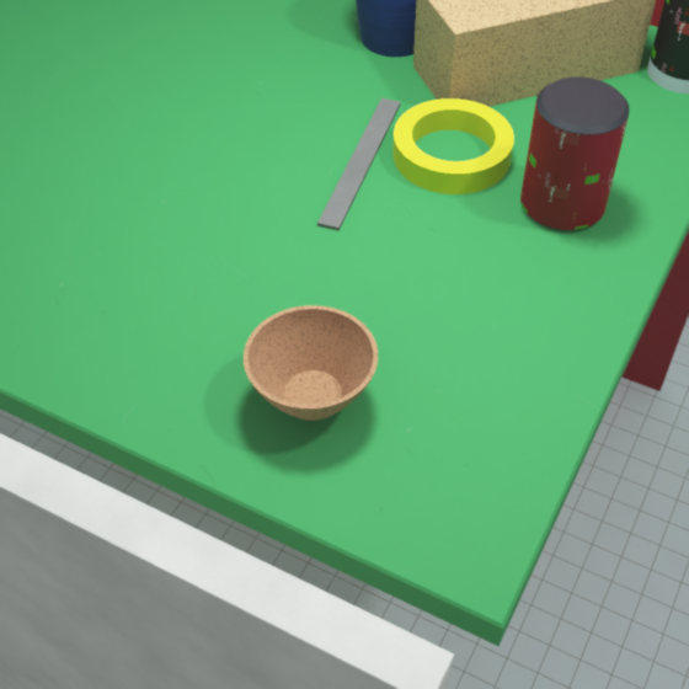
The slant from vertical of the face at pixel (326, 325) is 24°.
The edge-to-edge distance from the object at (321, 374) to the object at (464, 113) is 21 centimetres.
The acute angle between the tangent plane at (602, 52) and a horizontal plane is 90°.
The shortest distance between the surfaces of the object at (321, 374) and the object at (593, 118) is 22 centimetres.
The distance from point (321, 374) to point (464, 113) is 33 centimetres.
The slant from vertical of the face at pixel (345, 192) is 90°.
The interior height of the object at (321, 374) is 4 centimetres.
